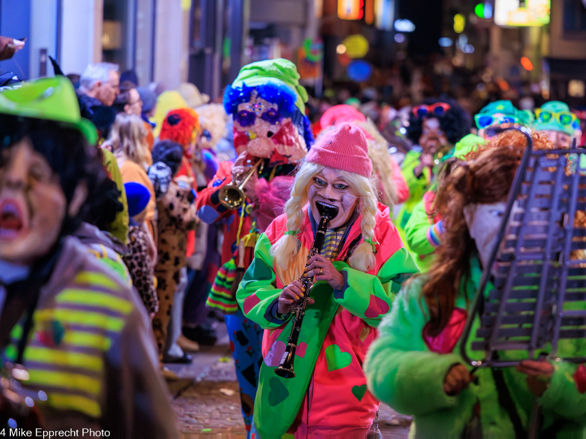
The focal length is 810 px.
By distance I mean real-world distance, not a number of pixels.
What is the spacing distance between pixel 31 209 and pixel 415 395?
1105mm

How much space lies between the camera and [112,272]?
1.96 metres

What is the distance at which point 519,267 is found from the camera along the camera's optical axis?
2.13 metres

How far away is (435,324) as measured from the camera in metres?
2.17

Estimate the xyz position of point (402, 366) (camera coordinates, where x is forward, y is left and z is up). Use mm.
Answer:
(2184, -298, -397)

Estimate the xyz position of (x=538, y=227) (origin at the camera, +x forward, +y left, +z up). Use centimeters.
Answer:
(214, -65, -2)

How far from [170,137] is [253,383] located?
290 cm

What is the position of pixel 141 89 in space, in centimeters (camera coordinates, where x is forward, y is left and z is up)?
(843, 157, 135)

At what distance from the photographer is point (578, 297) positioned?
2.18 meters

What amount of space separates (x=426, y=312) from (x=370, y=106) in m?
14.9

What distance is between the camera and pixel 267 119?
15.2 feet

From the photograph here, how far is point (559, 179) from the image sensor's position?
7.04ft

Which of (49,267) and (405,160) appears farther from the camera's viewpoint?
(405,160)

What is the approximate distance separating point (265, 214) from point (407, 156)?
123 inches

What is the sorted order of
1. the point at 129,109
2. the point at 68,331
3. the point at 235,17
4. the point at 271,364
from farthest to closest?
1. the point at 235,17
2. the point at 129,109
3. the point at 271,364
4. the point at 68,331

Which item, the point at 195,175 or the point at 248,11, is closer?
the point at 195,175

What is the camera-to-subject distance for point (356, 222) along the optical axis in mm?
3226

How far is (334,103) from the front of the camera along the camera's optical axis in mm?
19927

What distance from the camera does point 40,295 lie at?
1.92 m

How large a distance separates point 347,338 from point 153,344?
1.31 metres

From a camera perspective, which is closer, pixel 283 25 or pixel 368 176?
pixel 368 176

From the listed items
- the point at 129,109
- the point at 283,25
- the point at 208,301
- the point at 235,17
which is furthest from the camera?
the point at 283,25

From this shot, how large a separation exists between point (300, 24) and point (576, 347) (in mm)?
26095
